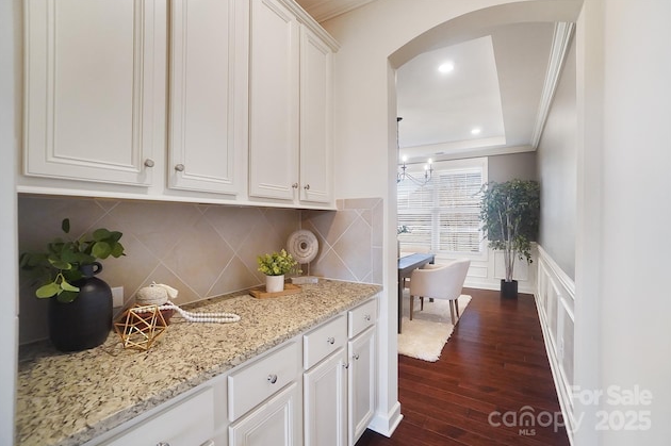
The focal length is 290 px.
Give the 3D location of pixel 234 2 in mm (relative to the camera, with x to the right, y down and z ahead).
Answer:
(-445, -974, 1259)

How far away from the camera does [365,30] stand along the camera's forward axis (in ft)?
6.00

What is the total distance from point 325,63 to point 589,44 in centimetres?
135

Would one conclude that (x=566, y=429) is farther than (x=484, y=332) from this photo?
No

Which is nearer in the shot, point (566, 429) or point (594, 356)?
point (594, 356)

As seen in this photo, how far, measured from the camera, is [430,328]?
10.9ft

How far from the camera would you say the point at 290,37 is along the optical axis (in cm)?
154

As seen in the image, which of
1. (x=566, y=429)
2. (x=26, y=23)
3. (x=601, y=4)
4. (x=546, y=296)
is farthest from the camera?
(x=546, y=296)

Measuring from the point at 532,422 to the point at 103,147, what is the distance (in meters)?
2.71

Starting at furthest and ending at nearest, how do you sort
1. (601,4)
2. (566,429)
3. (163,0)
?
(566,429), (601,4), (163,0)

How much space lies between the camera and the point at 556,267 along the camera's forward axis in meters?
2.51

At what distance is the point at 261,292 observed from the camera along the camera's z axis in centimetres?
158

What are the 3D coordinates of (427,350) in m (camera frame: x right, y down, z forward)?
(0.89, 1.24, 2.78)

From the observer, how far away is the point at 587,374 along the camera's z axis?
1.33 meters

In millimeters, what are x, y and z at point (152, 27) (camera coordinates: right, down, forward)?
(-624, -669, 974)

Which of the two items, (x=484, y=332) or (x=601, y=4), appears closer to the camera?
(x=601, y=4)

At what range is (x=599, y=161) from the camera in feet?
4.25

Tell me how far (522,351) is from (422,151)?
12.7 ft

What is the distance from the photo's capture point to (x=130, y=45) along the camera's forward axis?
92 centimetres

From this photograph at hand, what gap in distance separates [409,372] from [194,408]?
2093mm

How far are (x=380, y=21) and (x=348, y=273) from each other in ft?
5.23

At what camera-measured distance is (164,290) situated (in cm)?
115

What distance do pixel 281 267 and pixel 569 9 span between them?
1962 mm
